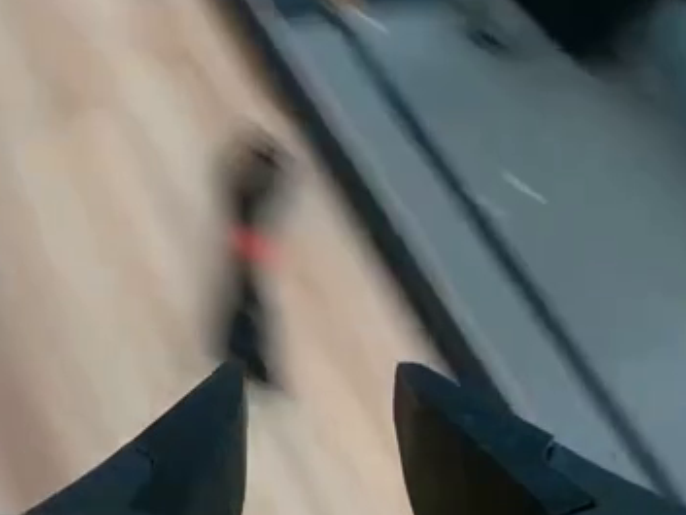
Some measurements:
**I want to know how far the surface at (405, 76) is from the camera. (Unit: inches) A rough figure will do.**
82 inches from the camera.

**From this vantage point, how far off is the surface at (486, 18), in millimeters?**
The depth is 2450 millimeters.

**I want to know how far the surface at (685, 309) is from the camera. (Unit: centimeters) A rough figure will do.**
Maybe 205 centimeters.

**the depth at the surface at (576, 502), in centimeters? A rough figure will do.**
6 centimeters.

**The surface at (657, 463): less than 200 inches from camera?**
yes

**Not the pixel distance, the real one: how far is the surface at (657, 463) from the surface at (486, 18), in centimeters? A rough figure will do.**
Straight line: 163 centimeters.

